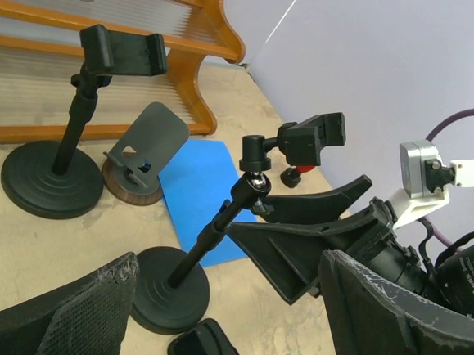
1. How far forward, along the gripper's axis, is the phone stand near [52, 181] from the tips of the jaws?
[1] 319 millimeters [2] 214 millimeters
[2]
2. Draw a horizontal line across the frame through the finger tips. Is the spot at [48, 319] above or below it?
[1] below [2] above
[1]
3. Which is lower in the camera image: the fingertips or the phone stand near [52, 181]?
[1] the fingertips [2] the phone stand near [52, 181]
[1]
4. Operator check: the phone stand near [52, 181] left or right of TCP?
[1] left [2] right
[1]
